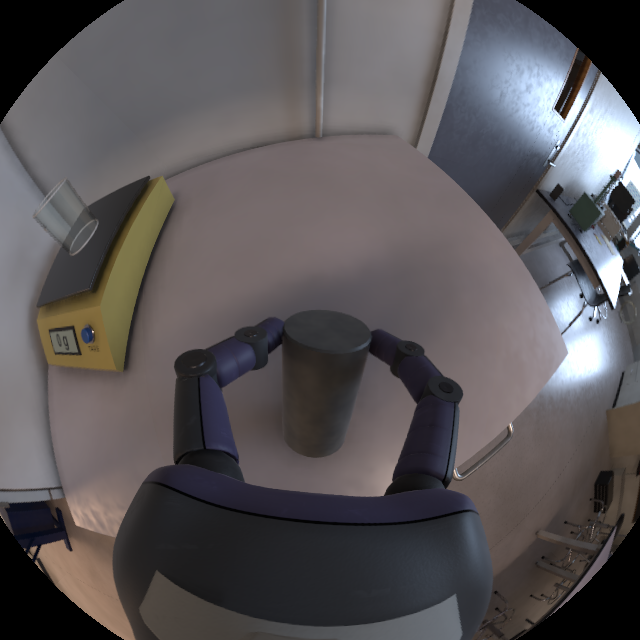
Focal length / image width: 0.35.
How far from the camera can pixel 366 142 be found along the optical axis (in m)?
0.41

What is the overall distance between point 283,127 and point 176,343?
0.49m

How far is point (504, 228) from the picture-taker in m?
1.17

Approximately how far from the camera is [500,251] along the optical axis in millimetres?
287

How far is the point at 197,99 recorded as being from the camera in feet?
0.78

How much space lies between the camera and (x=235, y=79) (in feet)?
0.76

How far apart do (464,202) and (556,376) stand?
191.6 centimetres

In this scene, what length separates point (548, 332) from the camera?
232 mm

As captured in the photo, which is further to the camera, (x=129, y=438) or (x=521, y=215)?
(x=521, y=215)

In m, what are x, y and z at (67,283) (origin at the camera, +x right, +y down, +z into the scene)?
(-0.327, -0.047, 0.156)

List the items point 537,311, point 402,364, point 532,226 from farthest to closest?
point 532,226 > point 537,311 > point 402,364

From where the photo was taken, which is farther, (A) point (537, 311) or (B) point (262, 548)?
(A) point (537, 311)

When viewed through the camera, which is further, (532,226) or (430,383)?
(532,226)

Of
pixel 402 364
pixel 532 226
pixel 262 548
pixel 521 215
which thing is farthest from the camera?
pixel 532 226

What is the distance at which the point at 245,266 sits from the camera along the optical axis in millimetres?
257

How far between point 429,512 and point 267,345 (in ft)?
0.33

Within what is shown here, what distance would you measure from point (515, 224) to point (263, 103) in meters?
1.89

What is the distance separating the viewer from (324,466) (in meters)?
0.18

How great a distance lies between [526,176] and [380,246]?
1.35m

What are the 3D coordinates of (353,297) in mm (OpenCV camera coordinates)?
(36, -24, 243)

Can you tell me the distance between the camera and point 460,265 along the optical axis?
268 millimetres

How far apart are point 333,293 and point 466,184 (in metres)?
0.95

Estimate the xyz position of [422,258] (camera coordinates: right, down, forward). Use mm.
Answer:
(135, -81, 269)
